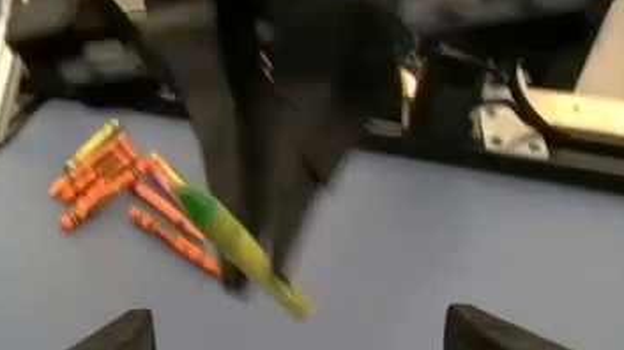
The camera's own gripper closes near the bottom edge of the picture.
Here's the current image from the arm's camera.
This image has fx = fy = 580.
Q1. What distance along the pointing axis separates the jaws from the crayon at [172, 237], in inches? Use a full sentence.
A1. The along-axis distance from the fingertips to the crayon at [172, 237] works out to 10.4 inches.

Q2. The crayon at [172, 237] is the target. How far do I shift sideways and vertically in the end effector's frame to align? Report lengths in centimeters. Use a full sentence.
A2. Aligning the claw with the crayon at [172, 237] in the gripper's own frame takes 5.8 centimeters left and 7.6 centimeters down.

